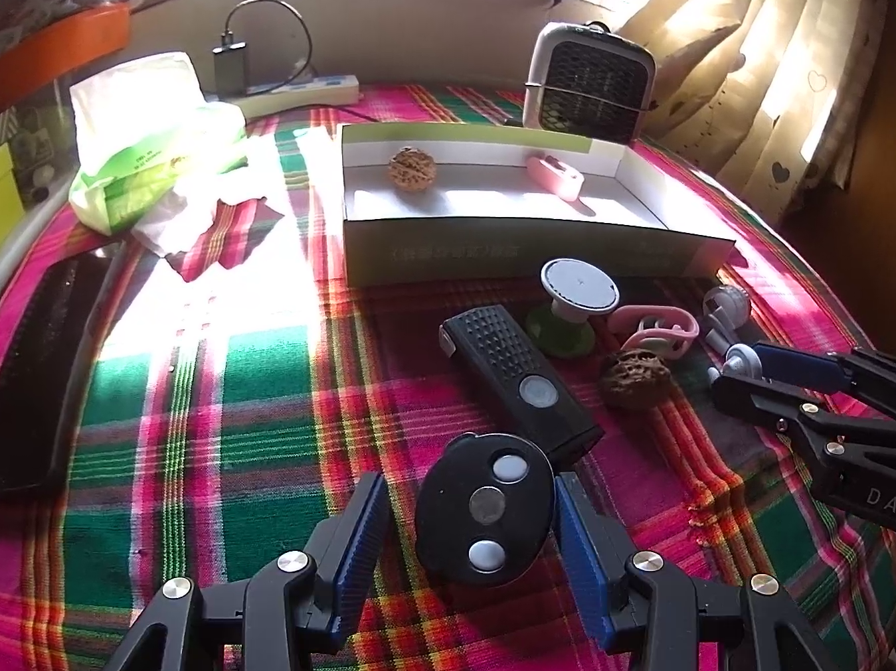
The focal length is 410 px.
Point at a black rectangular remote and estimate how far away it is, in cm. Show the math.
Position in the image: (516, 379)
Endpoints: (461, 313), (580, 459)
Span in pixels = √((580 - 461)² + (459 - 313)²) = 188 px
True span ≈ 6.7 cm
Distance = focal length · true span / span in pixels = 410 · 6.7 / 188 = 14.6 cm
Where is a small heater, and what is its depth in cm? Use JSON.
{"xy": [589, 83], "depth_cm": 29.3}
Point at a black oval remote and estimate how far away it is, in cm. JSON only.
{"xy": [483, 512], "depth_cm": 10.6}
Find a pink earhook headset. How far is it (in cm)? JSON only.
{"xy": [659, 326], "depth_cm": 18.1}
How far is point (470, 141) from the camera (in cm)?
26.9
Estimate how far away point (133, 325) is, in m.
0.151
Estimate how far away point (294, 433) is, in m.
0.135
